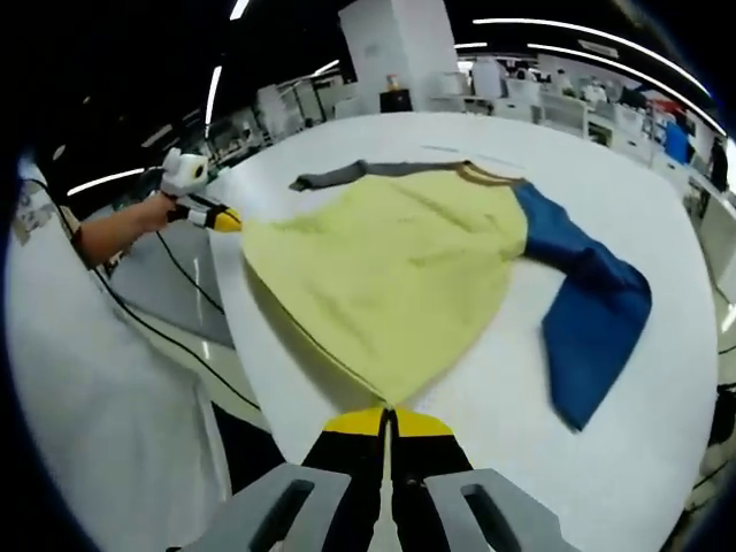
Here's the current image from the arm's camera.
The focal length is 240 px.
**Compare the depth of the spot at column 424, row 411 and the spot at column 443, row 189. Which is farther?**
spot at column 443, row 189

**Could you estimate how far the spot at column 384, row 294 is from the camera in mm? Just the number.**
216

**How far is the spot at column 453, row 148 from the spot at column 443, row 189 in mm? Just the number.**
257

